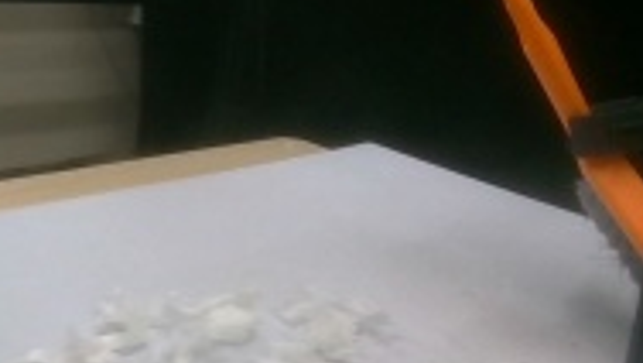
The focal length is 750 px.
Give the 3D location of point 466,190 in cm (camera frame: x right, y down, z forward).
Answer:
(12.3, 0.8, 67.7)

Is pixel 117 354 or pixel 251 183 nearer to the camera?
pixel 117 354

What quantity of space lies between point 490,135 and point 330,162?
2.583ft

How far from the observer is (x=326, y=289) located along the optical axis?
0.439m

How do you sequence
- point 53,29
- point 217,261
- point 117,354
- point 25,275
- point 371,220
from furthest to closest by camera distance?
1. point 53,29
2. point 371,220
3. point 217,261
4. point 25,275
5. point 117,354

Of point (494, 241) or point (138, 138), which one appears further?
point (138, 138)

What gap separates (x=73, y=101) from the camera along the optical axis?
69.16 inches

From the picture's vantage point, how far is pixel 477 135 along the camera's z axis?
142.9cm

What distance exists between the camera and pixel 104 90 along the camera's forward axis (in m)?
1.825

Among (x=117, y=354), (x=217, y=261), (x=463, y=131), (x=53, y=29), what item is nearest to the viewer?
(x=117, y=354)

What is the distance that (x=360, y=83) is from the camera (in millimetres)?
1589

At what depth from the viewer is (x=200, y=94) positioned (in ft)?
5.677

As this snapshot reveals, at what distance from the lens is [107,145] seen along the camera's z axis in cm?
187.9

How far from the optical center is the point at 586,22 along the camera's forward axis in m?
1.319

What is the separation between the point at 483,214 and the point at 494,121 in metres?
0.814

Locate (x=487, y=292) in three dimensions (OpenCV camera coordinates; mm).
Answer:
(99, 68, 473)

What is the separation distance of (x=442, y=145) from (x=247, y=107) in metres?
0.436

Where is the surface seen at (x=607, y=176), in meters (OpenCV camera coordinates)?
(0.146, -0.002, 0.413)

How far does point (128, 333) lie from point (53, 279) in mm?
68

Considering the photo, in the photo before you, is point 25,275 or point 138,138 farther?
point 138,138

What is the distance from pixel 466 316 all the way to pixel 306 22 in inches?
51.22

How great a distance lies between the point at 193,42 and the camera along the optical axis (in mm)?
1685

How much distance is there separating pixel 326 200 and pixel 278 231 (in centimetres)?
8.7
